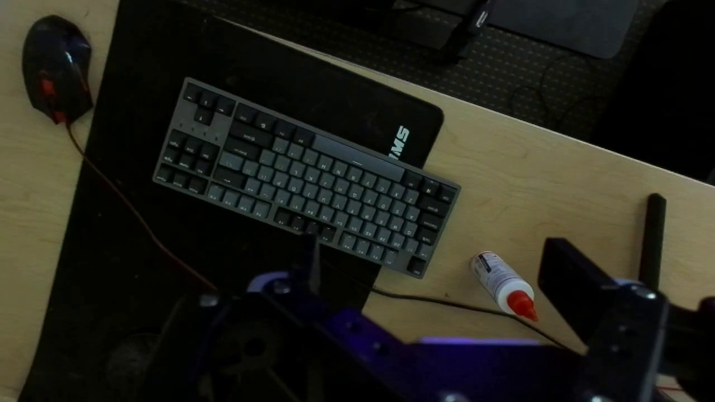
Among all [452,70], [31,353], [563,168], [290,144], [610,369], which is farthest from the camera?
[452,70]

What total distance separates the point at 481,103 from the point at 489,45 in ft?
0.556

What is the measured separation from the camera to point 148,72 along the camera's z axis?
19.40 inches

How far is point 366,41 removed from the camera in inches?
48.18

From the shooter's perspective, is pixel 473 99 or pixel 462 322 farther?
pixel 473 99

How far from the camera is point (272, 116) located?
0.485 meters

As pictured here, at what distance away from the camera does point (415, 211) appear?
50.5 centimetres

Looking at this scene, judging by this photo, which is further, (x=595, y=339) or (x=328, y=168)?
(x=328, y=168)

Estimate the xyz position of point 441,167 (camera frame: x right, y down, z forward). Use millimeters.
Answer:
(107, -46, 526)

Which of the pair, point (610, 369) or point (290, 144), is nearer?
point (610, 369)

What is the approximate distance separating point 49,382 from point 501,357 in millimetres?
720

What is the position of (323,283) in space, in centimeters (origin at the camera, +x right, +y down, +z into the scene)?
(-4.7, 11.0, 55.4)

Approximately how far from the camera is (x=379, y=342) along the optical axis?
0.285ft

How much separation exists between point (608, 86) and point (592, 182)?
3.137 ft

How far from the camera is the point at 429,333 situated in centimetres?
58.0

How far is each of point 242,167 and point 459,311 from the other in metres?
0.351

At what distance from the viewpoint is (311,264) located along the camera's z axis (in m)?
0.131

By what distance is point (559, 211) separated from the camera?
1.796ft

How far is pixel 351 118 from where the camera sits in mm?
507

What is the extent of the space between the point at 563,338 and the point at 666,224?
21.0 centimetres

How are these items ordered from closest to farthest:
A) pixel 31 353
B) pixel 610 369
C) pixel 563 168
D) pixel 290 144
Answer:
pixel 610 369
pixel 290 144
pixel 563 168
pixel 31 353

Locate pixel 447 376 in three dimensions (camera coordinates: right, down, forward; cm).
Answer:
(1.6, 3.2, 7.5)

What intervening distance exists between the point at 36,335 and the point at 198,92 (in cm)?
41.6
